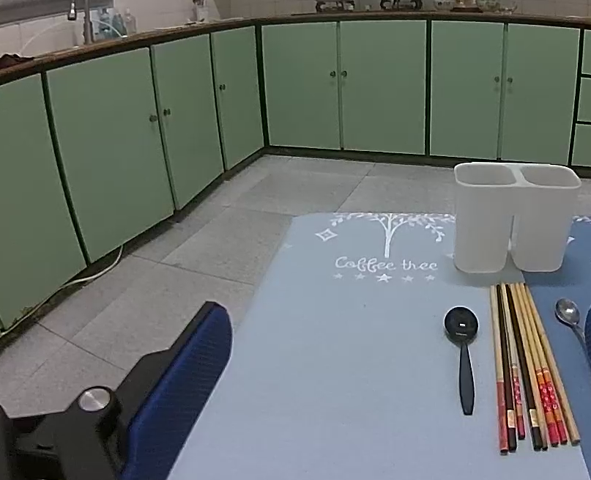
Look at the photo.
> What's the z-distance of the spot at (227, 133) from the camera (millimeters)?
2196 mm.
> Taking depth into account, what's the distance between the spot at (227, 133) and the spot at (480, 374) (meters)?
1.993 m.
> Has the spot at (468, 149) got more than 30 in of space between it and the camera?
Yes.
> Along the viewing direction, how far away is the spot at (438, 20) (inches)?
72.3 in.
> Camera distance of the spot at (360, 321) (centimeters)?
48.4 cm.
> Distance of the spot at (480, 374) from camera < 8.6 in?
No.
